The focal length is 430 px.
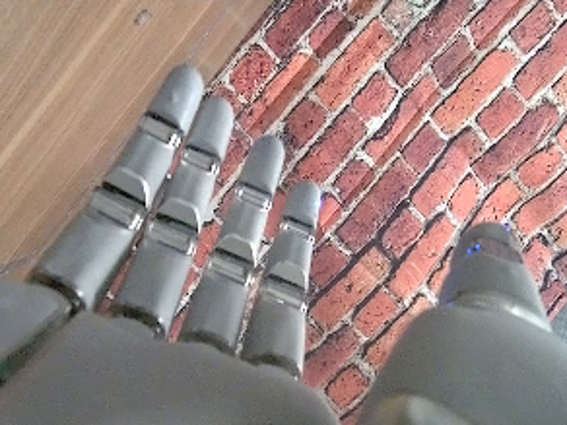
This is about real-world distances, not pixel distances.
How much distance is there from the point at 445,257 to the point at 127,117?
2.249 feet

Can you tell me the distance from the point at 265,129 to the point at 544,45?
566mm

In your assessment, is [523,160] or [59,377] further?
[523,160]

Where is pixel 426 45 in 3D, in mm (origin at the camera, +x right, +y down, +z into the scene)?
(266, -292, 887)

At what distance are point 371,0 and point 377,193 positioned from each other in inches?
13.08

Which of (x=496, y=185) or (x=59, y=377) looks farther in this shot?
(x=496, y=185)

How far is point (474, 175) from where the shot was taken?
93.9 cm

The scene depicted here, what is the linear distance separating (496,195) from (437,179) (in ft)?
0.458

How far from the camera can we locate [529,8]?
3.004 ft

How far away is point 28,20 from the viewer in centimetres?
20.8

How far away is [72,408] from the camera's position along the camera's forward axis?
0.056m

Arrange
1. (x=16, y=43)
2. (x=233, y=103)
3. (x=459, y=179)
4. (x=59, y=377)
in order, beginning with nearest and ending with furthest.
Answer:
(x=59, y=377)
(x=16, y=43)
(x=233, y=103)
(x=459, y=179)

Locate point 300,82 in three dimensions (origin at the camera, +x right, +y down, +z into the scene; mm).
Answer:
(26, -227, 850)

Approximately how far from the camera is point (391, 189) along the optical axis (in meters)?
0.885

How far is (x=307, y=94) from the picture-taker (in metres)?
0.852

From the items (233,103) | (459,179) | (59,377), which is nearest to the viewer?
(59,377)

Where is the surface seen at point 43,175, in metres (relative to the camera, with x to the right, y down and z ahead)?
(-0.213, -0.030, 0.363)

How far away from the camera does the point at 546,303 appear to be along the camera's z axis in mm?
979

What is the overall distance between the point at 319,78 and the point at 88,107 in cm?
57.1

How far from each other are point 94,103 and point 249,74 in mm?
498

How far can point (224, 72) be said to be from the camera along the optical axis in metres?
0.815

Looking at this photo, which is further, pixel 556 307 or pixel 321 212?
pixel 556 307

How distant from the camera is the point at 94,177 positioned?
52.9cm
